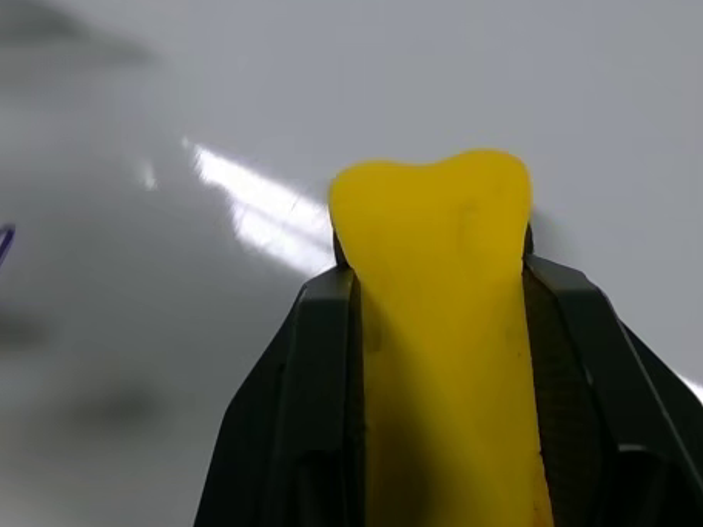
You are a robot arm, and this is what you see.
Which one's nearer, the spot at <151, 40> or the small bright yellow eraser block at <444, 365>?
the small bright yellow eraser block at <444, 365>

